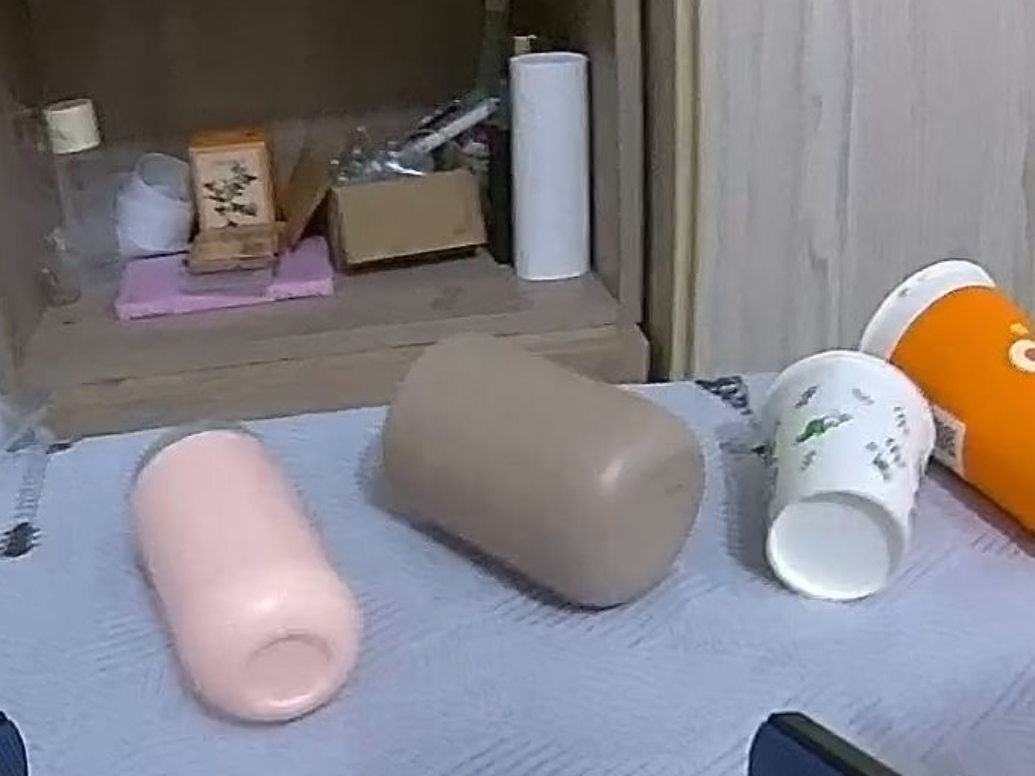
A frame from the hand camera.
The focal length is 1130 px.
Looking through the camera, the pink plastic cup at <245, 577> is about 14 in away.
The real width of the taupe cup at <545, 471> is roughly 3 in.
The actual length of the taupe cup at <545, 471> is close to 5 in.
